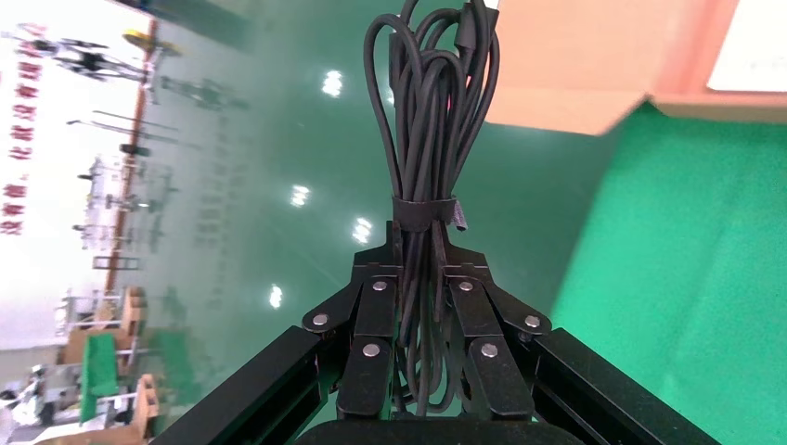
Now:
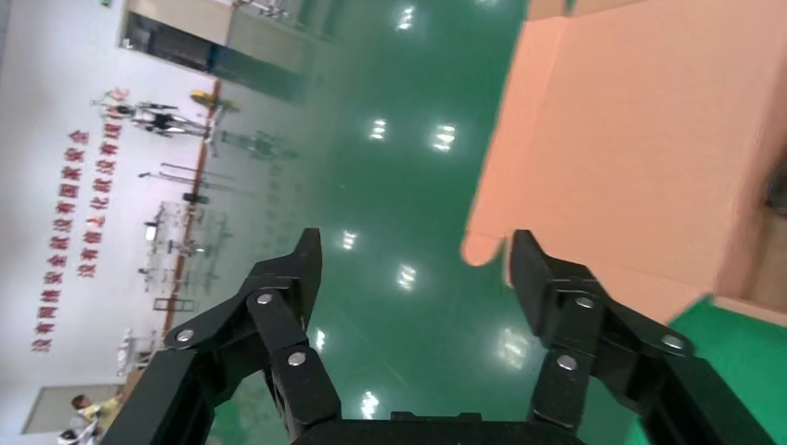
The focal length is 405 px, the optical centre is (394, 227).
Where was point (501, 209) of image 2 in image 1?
hidden
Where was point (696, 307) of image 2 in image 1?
[639, 107]
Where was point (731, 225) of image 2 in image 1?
[670, 36]
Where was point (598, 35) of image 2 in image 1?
out of view
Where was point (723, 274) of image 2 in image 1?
[661, 77]
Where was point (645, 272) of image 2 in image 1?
[601, 89]
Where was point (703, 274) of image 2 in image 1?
[647, 80]
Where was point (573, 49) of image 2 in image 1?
out of view
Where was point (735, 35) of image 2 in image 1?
out of view
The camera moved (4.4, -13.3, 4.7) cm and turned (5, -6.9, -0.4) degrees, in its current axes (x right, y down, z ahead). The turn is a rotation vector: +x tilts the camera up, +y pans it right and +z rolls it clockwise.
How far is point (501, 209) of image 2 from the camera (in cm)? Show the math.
In image 1: hidden, so can't triangulate
Estimated depth ≈ 43.0 cm
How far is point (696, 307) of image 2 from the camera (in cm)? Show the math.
In image 1: (639, 107)
Lens distortion: small
Corrected for the turn = (639, 107) rotated by (-5, 6.9, 0.4) degrees = (705, 138)
Parallax in y = 138 - 307 = -169 px
Pixels from centre = 138 - 227 = -89 px
Depth = (focal length × move down - pixels from centre × move ahead) / parallax = (405 × (-13.3) - (-89) × 4.7) / (-169) = (-5386.5 - (-418.3)) / (-169) = -4968.2 / (-169) = 29.4 cm
